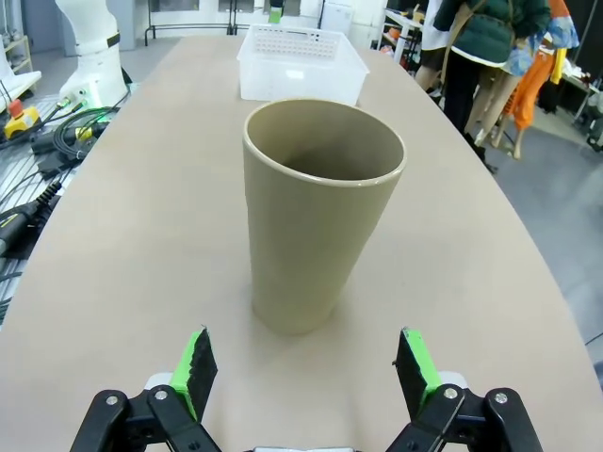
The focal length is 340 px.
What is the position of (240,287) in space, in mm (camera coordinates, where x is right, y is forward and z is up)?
(-52, 284, -42)

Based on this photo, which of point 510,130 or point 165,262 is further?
point 510,130

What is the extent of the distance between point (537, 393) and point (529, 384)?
1.3 centimetres

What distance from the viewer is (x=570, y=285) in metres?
1.569

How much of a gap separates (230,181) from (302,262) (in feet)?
0.727

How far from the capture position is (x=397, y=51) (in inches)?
98.89

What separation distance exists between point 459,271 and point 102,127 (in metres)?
0.740

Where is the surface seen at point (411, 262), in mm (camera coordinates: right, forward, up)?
(108, 330, -25)

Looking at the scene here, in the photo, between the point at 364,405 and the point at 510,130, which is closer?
the point at 364,405

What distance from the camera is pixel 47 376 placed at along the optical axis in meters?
0.197

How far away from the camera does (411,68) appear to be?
252.3 centimetres

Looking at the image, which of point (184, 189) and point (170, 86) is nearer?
point (184, 189)

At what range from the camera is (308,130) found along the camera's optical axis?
20.7 centimetres

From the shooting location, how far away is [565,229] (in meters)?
1.932

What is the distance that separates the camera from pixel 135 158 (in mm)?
388

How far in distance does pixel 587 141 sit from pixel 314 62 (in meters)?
4.889

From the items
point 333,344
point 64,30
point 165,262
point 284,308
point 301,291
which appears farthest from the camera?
point 64,30

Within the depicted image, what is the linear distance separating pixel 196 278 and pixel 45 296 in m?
0.146

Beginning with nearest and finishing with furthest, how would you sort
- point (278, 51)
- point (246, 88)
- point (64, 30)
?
point (246, 88)
point (278, 51)
point (64, 30)

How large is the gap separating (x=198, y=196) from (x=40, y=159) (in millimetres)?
527

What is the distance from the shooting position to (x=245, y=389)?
0.739 feet

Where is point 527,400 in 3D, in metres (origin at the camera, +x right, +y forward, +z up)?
(0.201, 0.234, -0.146)

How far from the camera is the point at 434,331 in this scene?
0.908 ft
